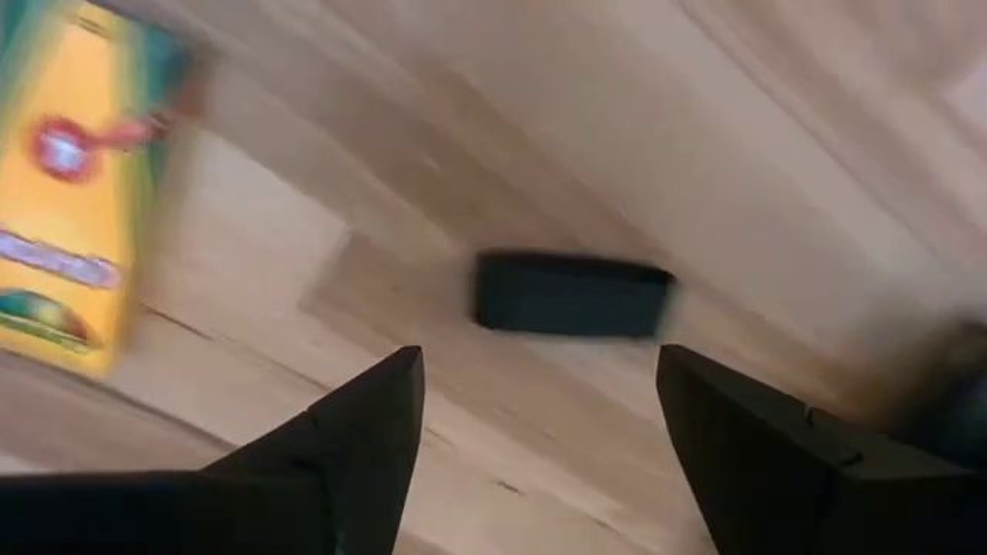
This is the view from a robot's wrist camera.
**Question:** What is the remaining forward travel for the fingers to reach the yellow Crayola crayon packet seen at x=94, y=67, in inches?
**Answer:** The yellow Crayola crayon packet seen at x=94, y=67 is 1.1 inches ahead.

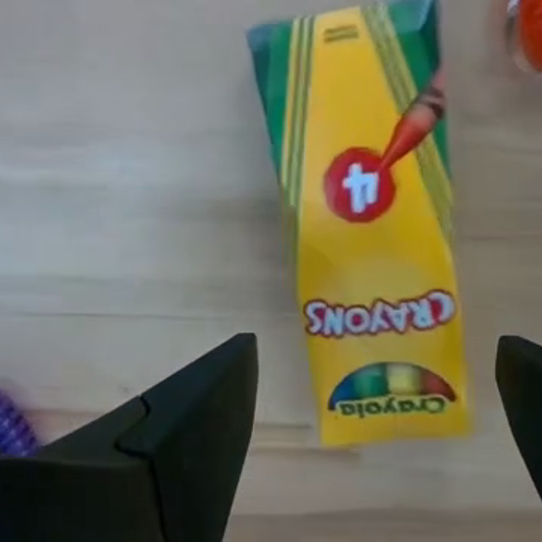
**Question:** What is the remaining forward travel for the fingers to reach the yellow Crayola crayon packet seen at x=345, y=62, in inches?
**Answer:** The yellow Crayola crayon packet seen at x=345, y=62 is 0.4 inches ahead.

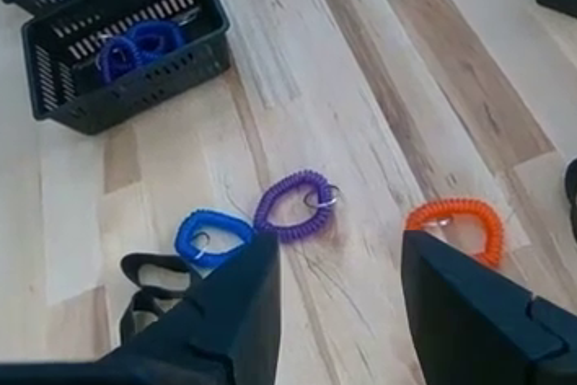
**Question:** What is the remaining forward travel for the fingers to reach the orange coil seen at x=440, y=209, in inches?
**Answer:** The orange coil seen at x=440, y=209 is 7.8 inches ahead.

